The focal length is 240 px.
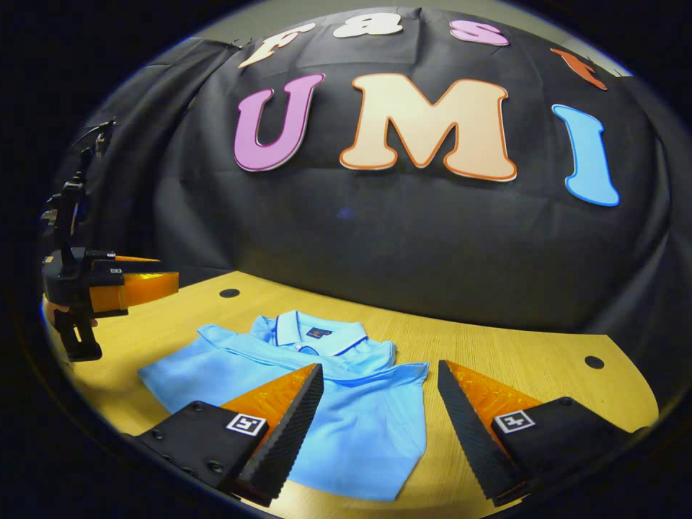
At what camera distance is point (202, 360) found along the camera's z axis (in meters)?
0.27

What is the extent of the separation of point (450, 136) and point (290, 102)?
16.12 inches

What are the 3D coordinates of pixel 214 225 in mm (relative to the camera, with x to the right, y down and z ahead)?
(-419, -120, 634)

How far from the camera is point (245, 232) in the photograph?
0.60 metres

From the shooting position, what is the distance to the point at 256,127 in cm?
49.5

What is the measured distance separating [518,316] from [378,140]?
536 millimetres

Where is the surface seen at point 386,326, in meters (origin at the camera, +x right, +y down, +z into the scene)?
(0.076, 0.149, 0.431)

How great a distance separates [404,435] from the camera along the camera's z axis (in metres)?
0.17

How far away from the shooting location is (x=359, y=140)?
431mm

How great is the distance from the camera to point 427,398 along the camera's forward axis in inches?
9.23

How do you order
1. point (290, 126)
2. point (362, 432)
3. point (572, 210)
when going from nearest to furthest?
point (362, 432), point (572, 210), point (290, 126)

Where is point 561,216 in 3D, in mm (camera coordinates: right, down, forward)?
(423, -106, 300)

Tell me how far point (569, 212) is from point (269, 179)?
69.1 cm

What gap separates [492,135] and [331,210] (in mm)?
393

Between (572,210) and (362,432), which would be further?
(572,210)

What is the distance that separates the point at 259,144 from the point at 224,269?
44.6 centimetres

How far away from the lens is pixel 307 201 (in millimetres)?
512

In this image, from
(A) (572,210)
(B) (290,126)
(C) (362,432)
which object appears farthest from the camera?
(B) (290,126)

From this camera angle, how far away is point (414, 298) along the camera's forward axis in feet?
1.58

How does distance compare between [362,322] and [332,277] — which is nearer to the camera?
[362,322]

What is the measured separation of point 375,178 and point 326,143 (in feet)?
0.50

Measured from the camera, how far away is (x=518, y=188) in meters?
0.33

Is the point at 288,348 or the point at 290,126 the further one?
the point at 290,126
